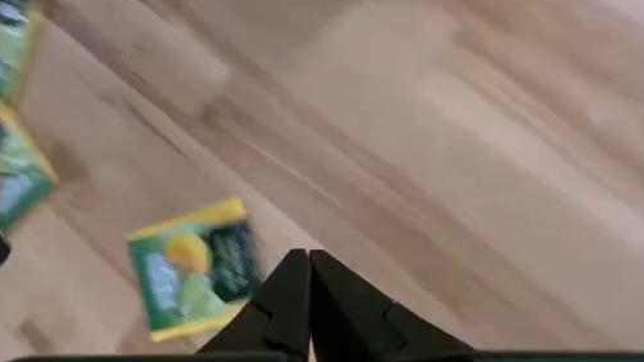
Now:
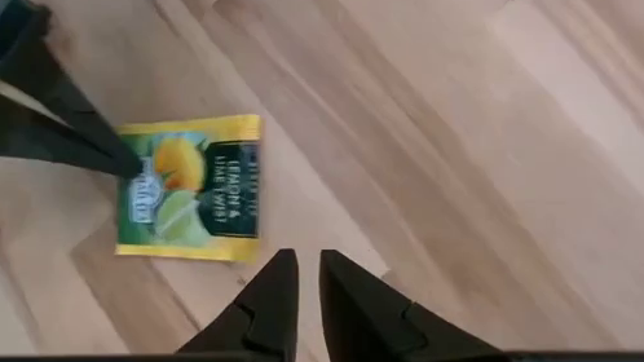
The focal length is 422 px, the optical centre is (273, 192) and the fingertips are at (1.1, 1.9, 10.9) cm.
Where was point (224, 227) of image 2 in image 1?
[237, 295]
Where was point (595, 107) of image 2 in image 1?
[514, 138]
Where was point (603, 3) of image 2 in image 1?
[500, 62]
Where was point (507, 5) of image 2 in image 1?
[428, 76]
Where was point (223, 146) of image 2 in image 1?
[219, 229]
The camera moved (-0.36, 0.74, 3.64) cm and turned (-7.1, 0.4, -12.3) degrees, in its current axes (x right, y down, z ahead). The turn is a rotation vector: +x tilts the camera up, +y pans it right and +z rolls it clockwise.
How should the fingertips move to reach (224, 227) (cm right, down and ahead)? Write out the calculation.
Match in image 1: (237, 295)
Lens distortion: small
With the camera's turn undone = (237, 295) rotated by (7.1, -0.4, 12.3) degrees = (220, 231)
Parallax in x = 220 - 224 = -4 px, too small to triangulate
Depth by eye ≈ 19.4 cm
Right of the camera = (x - centre x) · depth / focal length = (224 - 273) · 19.4 / 422 = -2.3 cm
Down from the camera = (y - centre y) · depth / focal length = (227 - 192) · 19.4 / 422 = 1.6 cm
Offset = (right, down, depth) - fingertips = (-2.3, 1.6, 19.4) - (1.1, 1.9, 10.9) = (-3.4, -0.3, 8.5) cm
Would closing now pinch that exact spot? no
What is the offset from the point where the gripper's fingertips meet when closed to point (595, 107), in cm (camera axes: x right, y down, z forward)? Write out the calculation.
Match in image 1: (514, 138)
Lens distortion: small
With the camera's turn undone = (514, 138) rotated by (7.1, -0.4, 12.3) degrees = (526, 138)
Parallax in x = 526 - 595 = -69 px
Pixels from centre = 526 - 273 = 253 px
Depth = (focal length · move right - pixels from centre · move ahead) / parallax = (422 · (-0.36) - 253 · 3.64) / (-69) = (-151.92 - 920.92) / (-69) = -1072.84 / (-69) = 15.5 cm
Right of the camera ≈ 12.0 cm
Down from the camera ≈ -3.2 cm
Offset = (right, down, depth) - fingertips = (12.0, -3.2, 15.5) - (1.1, 1.9, 10.9) = (10.9, -5.1, 4.6) cm
Would closing now pinch that exact spot? no
